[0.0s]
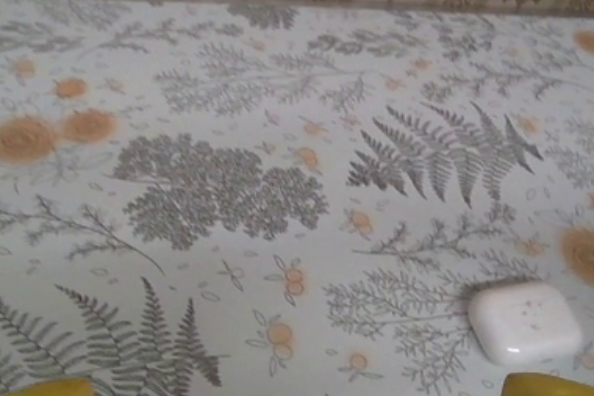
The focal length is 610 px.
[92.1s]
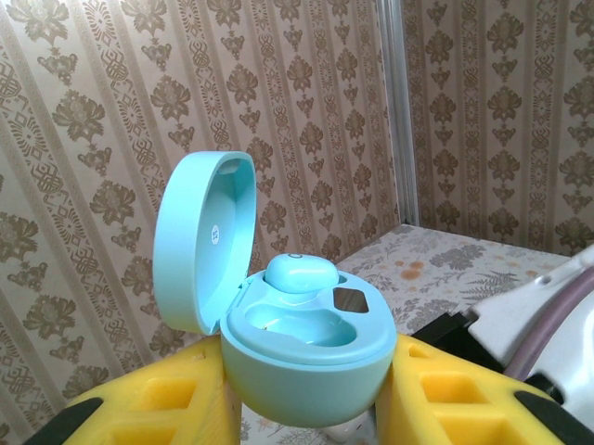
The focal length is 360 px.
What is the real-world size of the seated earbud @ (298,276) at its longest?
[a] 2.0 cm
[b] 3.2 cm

a

